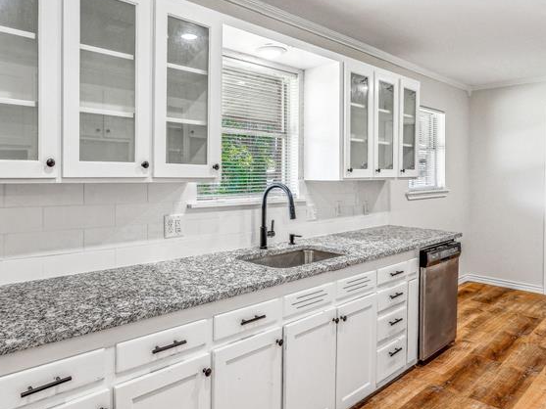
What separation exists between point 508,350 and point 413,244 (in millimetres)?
1416

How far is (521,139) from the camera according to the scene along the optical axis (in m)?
5.37

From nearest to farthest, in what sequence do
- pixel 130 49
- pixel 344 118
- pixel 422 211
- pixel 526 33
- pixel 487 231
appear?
pixel 130 49, pixel 344 118, pixel 526 33, pixel 422 211, pixel 487 231

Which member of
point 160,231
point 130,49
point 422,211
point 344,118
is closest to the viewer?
point 130,49

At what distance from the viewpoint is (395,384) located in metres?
3.09

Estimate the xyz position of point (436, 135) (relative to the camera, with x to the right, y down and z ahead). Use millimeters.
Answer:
(1897, -829, 5168)

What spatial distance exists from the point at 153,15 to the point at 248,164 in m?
1.27

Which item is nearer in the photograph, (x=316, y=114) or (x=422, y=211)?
(x=316, y=114)

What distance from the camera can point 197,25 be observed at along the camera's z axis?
2.05m

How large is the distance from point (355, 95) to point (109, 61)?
1.97m

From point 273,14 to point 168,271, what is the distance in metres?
1.91

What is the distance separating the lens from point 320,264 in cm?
235

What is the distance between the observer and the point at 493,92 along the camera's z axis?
5588 mm

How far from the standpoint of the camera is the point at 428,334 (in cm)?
339

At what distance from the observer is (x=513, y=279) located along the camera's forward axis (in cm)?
559

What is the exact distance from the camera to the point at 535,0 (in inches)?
115

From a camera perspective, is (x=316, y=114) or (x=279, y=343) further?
(x=316, y=114)

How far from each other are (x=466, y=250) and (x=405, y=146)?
8.78 ft

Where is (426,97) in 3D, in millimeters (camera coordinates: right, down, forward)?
(1694, -1214, 4877)

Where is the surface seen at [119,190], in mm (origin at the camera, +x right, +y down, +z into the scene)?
(-793, -76, 2110)

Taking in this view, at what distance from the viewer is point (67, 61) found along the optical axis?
1.57 metres

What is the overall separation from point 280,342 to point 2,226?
137cm

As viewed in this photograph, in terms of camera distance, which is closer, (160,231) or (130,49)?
(130,49)
